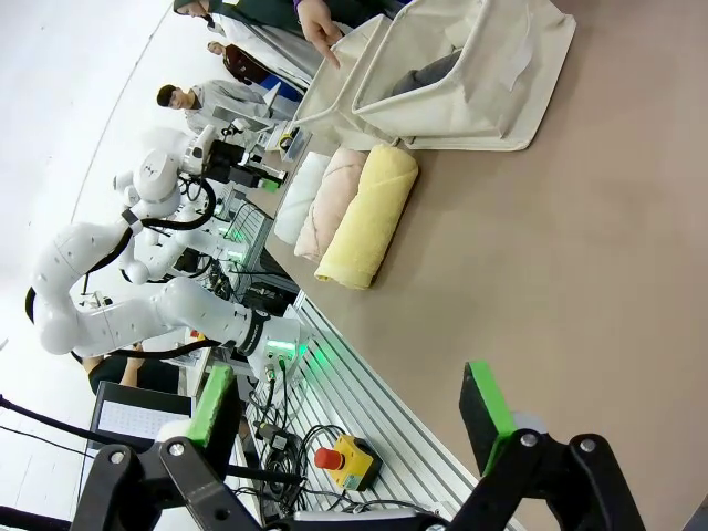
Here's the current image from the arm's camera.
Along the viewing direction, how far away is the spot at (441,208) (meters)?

About 0.517 m

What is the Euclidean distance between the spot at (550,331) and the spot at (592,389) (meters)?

About 0.069 m

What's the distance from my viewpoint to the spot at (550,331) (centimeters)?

About 32.1 cm

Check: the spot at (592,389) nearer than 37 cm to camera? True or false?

True

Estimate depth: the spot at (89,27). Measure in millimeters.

About 3690 mm

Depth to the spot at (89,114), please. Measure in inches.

About 158.3 in

